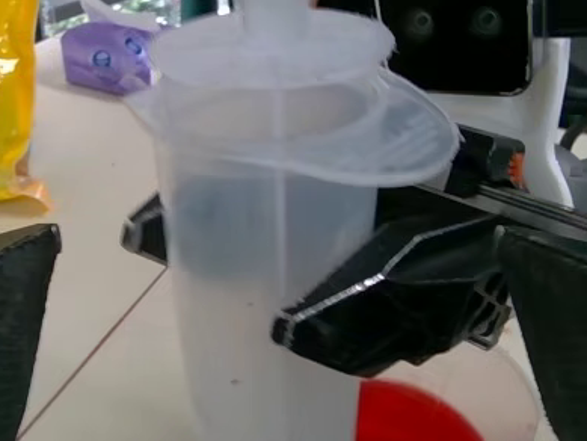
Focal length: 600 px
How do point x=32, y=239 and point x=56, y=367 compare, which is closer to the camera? point x=32, y=239
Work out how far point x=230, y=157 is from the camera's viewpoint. approx. 9.6 cm
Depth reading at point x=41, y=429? approx. 30.9 cm
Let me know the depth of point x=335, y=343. approx. 10.6 cm
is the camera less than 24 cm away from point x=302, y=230 yep
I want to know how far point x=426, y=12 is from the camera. approx. 16.3 cm
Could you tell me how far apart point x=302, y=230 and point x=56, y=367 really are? approx. 28.9 cm
